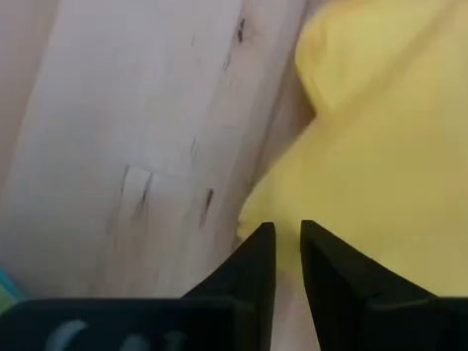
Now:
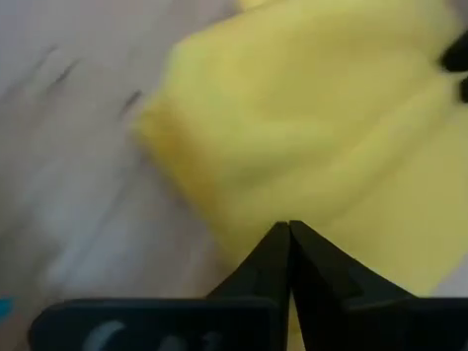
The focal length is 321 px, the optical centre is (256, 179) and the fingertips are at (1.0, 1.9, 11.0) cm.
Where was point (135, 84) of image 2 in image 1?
[208, 183]
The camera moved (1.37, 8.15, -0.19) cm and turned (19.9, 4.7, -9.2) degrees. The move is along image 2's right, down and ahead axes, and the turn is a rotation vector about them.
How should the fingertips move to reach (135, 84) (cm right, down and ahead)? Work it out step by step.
In image 1: (208, 183)
Lens distortion: small
Without the rotation = (208, 183) rotated by (-19.9, -4.7, 9.2) degrees = (167, 289)
Disparity in y = 289 - 84 = 205 px
Pixels from centre = 289 - 179 = 110 px
Depth = (focal length * move down - pixels from centre * move ahead) / disparity = (321 * 8.15 - 110 * (-0.19)) / 205 = (2616.15 - (-20.9)) / 205 = 2637.05 / 205 = 12.9 cm
Right of the camera = (x - centre x) * depth / focal length = (135 - 256) * 12.9 / 321 = -4.9 cm
Down from the camera = (y - centre y) * depth / focal length = (84 - 179) * 12.9 / 321 = -3.8 cm
From the fingertips = (right, down, depth) - fingertips = (-4.9, -3.8, 12.9) - (1.0, 1.9, 11.0) = (-5.9, -5.7, 1.9) cm
Between the fingers? no
